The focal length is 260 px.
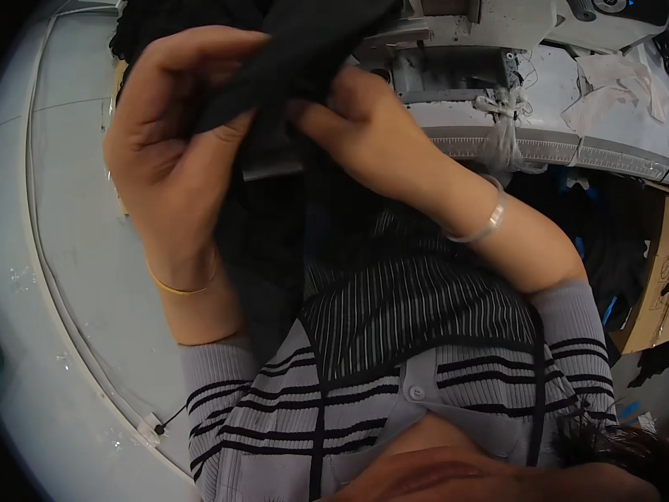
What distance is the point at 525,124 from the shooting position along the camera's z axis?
0.183 meters

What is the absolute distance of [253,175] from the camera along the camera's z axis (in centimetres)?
32.8

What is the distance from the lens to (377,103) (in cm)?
13.8

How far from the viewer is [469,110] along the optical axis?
204mm

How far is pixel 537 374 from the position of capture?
0.440ft

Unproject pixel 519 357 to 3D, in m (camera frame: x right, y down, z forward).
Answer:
(0.145, 0.086, 0.152)

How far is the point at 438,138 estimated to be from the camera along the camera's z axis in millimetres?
234

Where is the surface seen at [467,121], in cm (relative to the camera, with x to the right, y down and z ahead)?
(13.0, -13.1, 20.9)

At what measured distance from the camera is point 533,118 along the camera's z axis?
17.7 centimetres

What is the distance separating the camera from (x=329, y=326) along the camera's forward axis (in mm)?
229

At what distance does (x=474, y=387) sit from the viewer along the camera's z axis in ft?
0.470
